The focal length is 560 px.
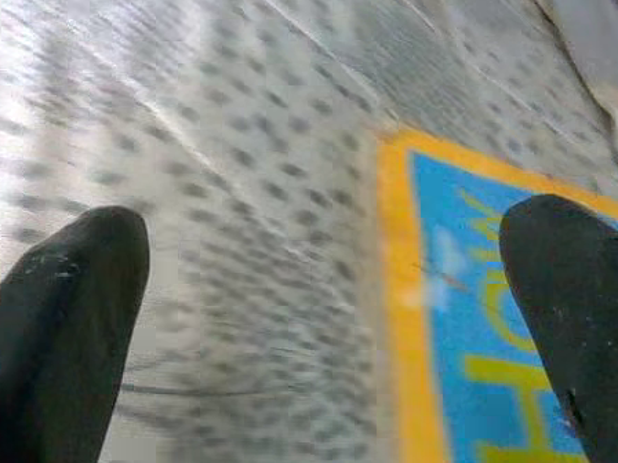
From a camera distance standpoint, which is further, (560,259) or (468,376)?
(468,376)

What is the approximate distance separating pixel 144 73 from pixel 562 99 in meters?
0.221

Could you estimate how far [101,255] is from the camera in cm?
7.9

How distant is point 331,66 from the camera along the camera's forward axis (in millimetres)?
236

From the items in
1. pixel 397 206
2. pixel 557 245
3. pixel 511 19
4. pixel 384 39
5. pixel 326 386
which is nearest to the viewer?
pixel 557 245

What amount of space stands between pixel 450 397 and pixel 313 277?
53mm

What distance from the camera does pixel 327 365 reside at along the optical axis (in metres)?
0.159

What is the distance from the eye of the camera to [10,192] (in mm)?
152

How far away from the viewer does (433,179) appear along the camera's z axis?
0.219m

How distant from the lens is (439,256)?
0.196 metres

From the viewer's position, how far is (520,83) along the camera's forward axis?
11.49 inches

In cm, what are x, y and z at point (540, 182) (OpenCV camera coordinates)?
(10.2, -2.2, 24.9)

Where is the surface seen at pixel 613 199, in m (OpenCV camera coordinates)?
(0.142, -0.016, 0.265)

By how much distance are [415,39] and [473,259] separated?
0.132m

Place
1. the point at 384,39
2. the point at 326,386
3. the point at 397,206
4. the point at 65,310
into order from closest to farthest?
1. the point at 65,310
2. the point at 326,386
3. the point at 397,206
4. the point at 384,39

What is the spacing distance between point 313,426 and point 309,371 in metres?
0.015

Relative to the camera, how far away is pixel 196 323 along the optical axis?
0.498ft

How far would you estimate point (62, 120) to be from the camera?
0.172 m

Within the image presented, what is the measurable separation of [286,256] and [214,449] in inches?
2.37

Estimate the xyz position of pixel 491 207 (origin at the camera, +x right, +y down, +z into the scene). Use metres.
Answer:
(0.071, -0.010, 0.221)

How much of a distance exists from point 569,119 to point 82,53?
237mm

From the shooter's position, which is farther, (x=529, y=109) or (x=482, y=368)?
(x=529, y=109)

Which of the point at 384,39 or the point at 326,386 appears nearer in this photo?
the point at 326,386
